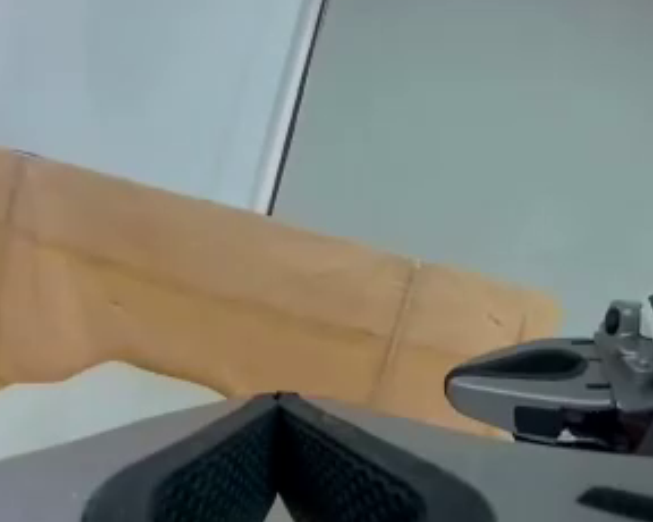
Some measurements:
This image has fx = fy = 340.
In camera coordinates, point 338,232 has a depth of 103 cm.
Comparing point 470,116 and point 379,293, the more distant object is point 470,116.
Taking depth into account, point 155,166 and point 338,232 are 57 cm apart.
